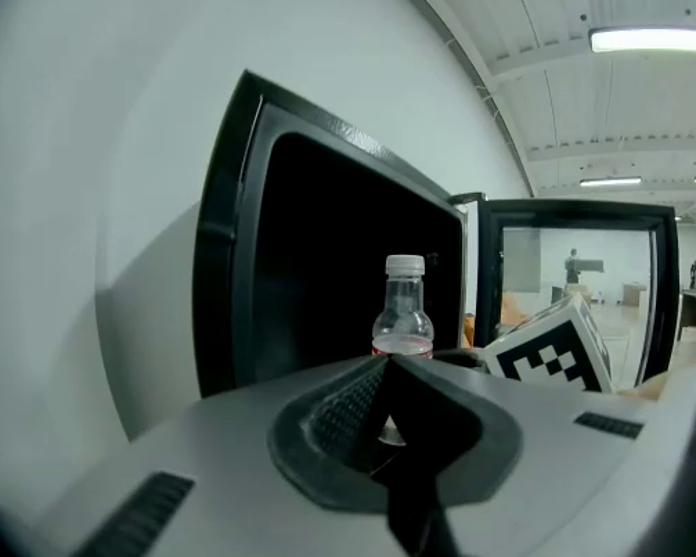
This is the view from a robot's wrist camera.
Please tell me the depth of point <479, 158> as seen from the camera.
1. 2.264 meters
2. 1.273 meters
2. 1.273 meters

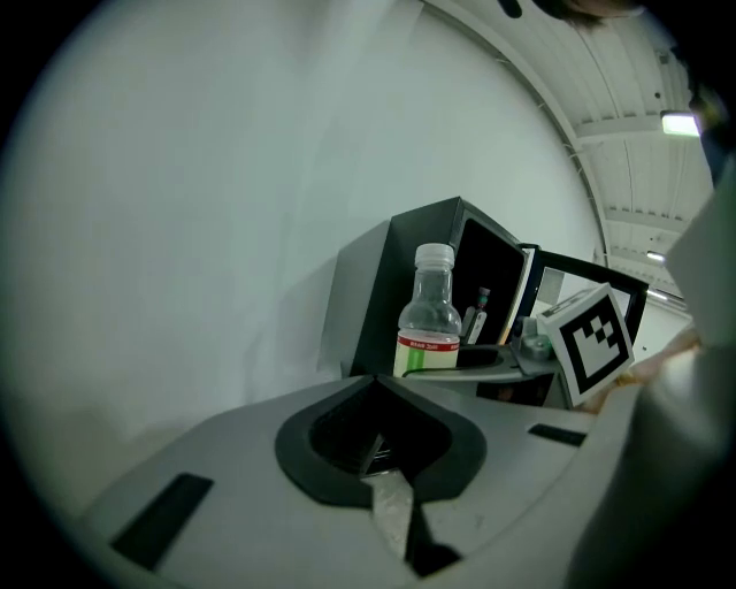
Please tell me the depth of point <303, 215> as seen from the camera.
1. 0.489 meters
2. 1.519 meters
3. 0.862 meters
1. 0.489 meters

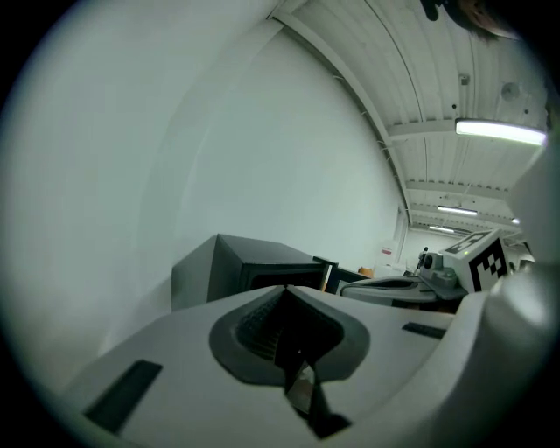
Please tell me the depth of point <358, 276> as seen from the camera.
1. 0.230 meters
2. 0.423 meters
2. 0.423 meters

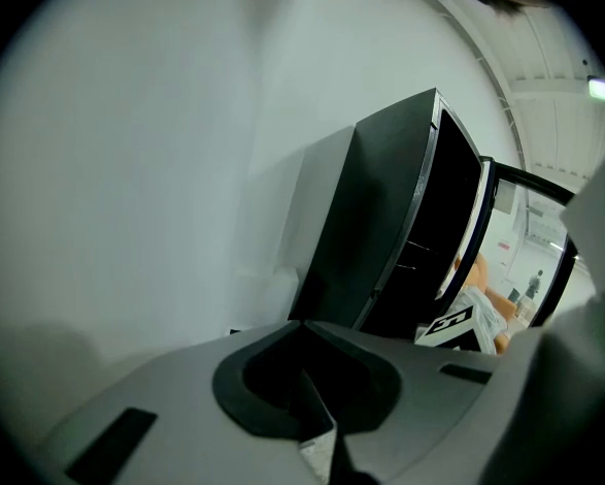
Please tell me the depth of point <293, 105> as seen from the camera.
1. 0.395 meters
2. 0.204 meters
1. 0.395 meters

